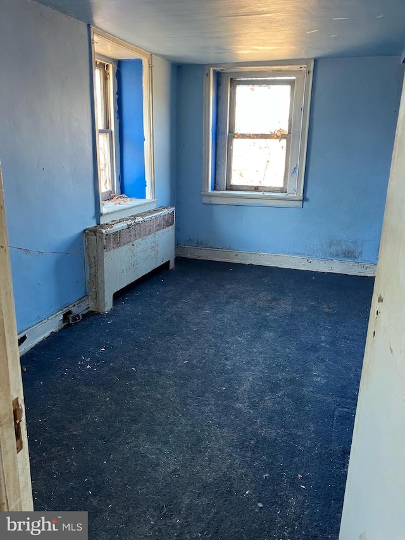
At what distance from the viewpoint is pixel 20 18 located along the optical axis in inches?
97.5

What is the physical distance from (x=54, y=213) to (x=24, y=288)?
0.59 meters

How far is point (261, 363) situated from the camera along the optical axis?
8.94ft

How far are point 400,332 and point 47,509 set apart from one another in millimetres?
1517

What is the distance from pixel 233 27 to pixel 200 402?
8.67 ft

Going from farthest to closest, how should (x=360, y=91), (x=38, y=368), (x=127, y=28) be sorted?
1. (x=360, y=91)
2. (x=127, y=28)
3. (x=38, y=368)

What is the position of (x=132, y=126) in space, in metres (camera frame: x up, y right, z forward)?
(1.47, -0.72, 4.21)

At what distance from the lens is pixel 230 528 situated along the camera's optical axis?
5.09 feet

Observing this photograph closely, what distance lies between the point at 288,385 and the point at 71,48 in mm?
2776

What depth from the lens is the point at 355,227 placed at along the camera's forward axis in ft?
14.8

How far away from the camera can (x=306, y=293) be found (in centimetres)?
402

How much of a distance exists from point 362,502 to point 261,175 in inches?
166

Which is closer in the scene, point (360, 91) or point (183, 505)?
point (183, 505)

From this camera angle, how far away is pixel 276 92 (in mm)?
4555

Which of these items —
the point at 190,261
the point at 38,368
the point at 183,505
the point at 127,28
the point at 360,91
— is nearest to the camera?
the point at 183,505

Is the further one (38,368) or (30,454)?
(38,368)

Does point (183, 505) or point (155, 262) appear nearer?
point (183, 505)

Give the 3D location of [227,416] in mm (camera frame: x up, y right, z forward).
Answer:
(-783, 134, 2189)

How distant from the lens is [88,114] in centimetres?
323

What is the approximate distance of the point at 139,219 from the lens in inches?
152

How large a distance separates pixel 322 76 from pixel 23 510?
4.49 m

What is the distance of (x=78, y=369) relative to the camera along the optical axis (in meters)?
2.60

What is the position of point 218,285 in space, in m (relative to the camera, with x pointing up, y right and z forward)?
(-0.16, 0.17, 4.21)
